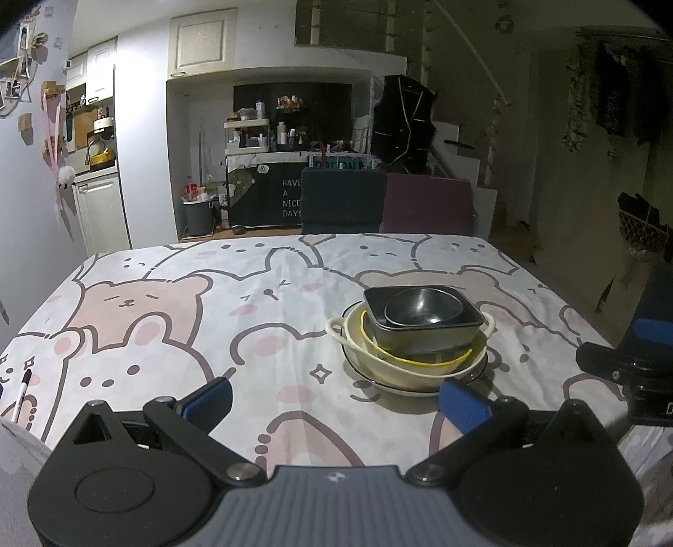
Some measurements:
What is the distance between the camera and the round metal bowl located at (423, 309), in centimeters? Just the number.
38.5
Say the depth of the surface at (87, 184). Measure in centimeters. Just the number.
177.4
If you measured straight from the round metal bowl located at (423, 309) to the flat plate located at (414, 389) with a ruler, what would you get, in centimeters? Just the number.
10.4
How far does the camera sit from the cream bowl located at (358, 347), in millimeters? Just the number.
352
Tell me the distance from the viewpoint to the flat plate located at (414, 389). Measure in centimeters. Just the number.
33.7
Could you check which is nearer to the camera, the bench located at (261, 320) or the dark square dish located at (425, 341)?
dark square dish
